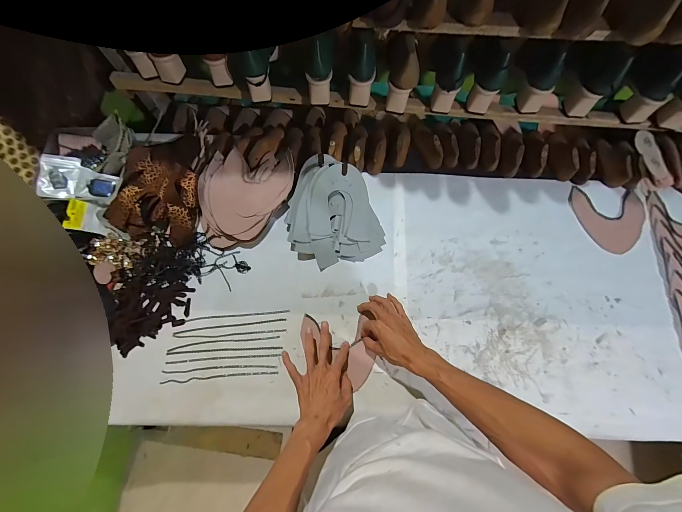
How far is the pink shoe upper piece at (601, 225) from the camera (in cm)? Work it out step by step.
Opposite edges: (571, 209), (645, 210)
Real size ≈ 17.6 cm
Apparent size = √((645 - 571)² + (210 - 209)²) = 74 px
Focal length ≈ 290 px
Depth = focal length · real size / apparent size = 290 · 17.6 / 74 = 69.0 cm
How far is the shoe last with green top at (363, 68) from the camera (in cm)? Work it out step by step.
Opposite edges: (361, 29), (361, 106)
Real size ≈ 16.4 cm
Apparent size = 106 - 29 = 77 px
Depth = focal length · real size / apparent size = 290 · 16.4 / 77 = 61.8 cm
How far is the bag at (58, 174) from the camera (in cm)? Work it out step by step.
Opposite edges: (37, 176), (78, 176)
Real size ≈ 9.4 cm
Apparent size = 78 - 37 = 41 px
Depth = focal length · real size / apparent size = 290 · 9.4 / 41 = 66.5 cm
